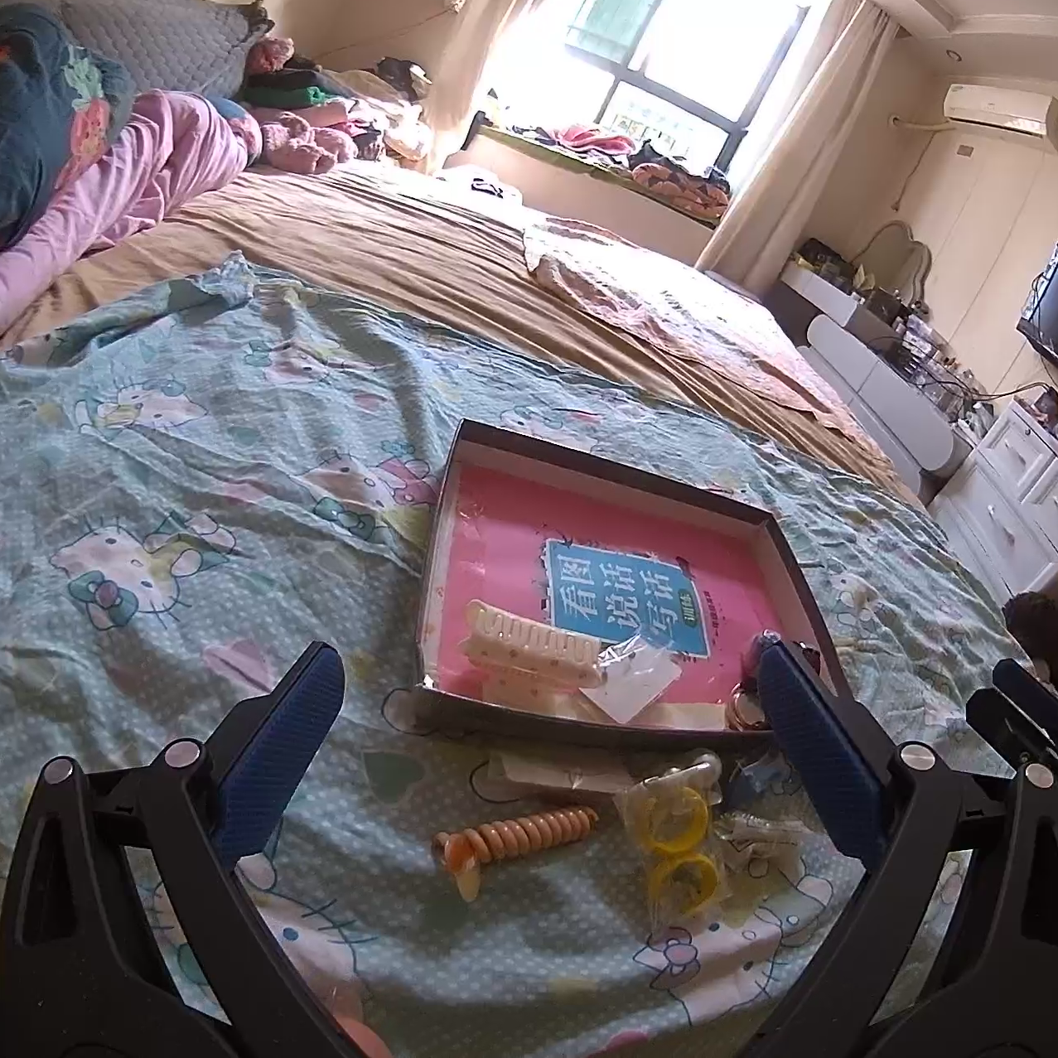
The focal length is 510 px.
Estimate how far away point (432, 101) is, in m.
1.802
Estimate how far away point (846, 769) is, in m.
0.070
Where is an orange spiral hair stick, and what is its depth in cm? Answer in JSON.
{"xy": [504, 838], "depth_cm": 18.5}
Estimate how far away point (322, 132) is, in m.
1.192
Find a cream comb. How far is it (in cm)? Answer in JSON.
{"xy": [504, 640], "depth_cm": 24.3}
